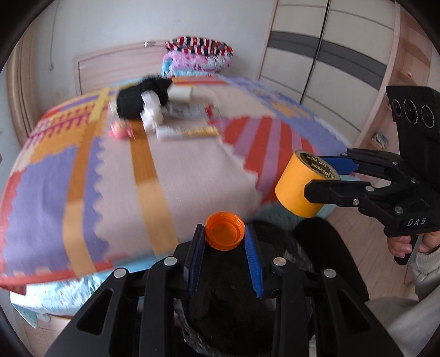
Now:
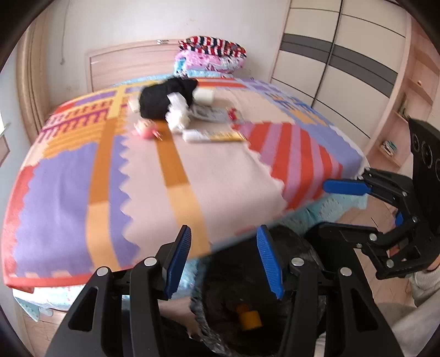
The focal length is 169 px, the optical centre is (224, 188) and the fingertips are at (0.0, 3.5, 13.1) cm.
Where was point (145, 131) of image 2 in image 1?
[120, 132]
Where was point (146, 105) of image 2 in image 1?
[122, 106]
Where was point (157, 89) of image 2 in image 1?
[132, 90]
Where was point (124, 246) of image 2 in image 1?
[95, 242]
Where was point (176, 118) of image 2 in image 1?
[149, 117]
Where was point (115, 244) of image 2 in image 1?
[88, 241]
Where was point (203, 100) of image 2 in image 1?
[179, 99]
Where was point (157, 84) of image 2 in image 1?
[133, 86]
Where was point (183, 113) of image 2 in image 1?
[155, 112]
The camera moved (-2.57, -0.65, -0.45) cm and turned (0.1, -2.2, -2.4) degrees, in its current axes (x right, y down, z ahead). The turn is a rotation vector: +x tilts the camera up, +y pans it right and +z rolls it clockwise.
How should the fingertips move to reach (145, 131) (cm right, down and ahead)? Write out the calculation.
Same point in image 1: (120, 132)
Lens distortion: too large to triangulate
Estimated depth ≈ 19.6 cm
Right of the camera ≈ -10.4 cm
Down from the camera ≈ -7.4 cm
From the fingertips = (right, down, depth) − fingertips = (-10.4, -7.4, 19.6) − (0.0, 3.5, 13.1) = (-10.4, -10.9, 6.5) cm
Between the fingers? no
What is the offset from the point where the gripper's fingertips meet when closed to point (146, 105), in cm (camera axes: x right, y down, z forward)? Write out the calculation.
Same point in image 1: (122, 106)
Lens distortion: too large to triangulate
Estimated depth ≈ 21.6 cm
Right of the camera ≈ -12.0 cm
Down from the camera ≈ -12.7 cm
From the fingertips = (right, down, depth) − fingertips = (-12.0, -12.7, 21.6) − (0.0, 3.5, 13.1) = (-12.0, -16.2, 8.5) cm
Between the fingers? no
